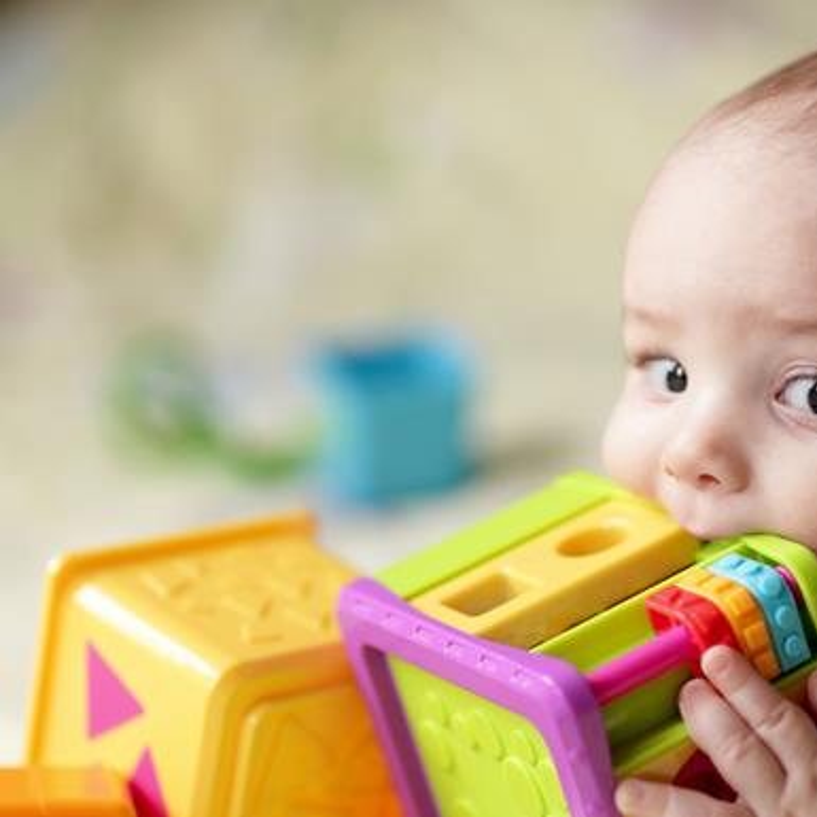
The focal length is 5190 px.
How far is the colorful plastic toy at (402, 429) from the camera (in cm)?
187.1
